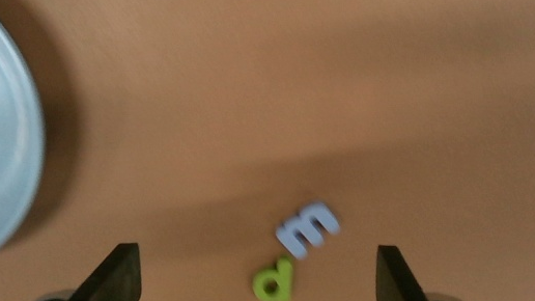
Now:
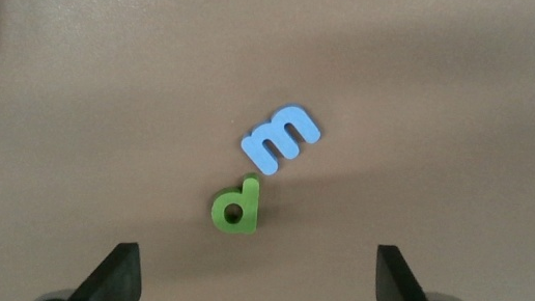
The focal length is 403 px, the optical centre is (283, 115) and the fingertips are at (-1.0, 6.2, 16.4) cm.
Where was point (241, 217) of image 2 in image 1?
[277, 290]
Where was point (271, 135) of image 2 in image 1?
[299, 227]
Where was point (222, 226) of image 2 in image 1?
[261, 297]
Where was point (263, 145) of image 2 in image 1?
[294, 235]
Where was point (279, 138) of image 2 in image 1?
[306, 229]
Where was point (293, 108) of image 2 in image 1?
[317, 206]
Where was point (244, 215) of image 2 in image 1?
[279, 288]
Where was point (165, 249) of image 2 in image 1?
out of view
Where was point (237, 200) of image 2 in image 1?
[273, 276]
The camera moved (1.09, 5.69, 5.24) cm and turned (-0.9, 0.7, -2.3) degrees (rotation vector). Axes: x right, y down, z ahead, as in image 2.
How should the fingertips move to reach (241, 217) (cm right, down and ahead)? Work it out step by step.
In image 1: (277, 290)
Lens distortion: small
Without the rotation = (277, 290) rotated by (0.9, -0.7, 2.3) degrees = (265, 282)
Parallax in y = 282 - 217 = 65 px
Pixels from centre = 282 - 115 = 167 px
Depth = (focal length * move down - pixels from centre * move ahead) / parallax = (403 * 5.69 - 167 * 5.24) / 65 = (2293.07 - 875.08) / 65 = 1417.99 / 65 = 21.8 cm
Right of the camera = (x - centre x) * depth / focal length = (241 - 283) * 21.8 / 403 = -2.3 cm
Down from the camera = (y - centre y) * depth / focal length = (217 - 115) * 21.8 / 403 = 5.5 cm
From the fingertips = (right, down, depth) - fingertips = (-2.3, 5.5, 21.8) - (-1.0, 6.2, 16.4) = (-1.3, -0.7, 5.4) cm
Between the fingers? no
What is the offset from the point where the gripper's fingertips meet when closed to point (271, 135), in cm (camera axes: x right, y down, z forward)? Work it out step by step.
In image 1: (299, 227)
Lens distortion: small
Without the rotation = (299, 227) rotated by (0.9, -0.7, 2.3) degrees = (290, 221)
Parallax in y = 221 - 135 = 86 px
Pixels from centre = 221 - 115 = 106 px
Depth = (focal length * move down - pixels from centre * move ahead) / parallax = (403 * 5.69 - 106 * 5.24) / 86 = (2293.07 - 555.44) / 86 = 1737.63 / 86 = 20.2 cm
Right of the camera = (x - centre x) * depth / focal length = (271 - 283) * 20.2 / 403 = -0.6 cm
Down from the camera = (y - centre y) * depth / focal length = (135 - 115) * 20.2 / 403 = 1.0 cm
From the fingertips = (right, down, depth) - fingertips = (-0.6, 1.0, 20.2) - (-1.0, 6.2, 16.4) = (0.4, -5.2, 3.8) cm
Between the fingers? no
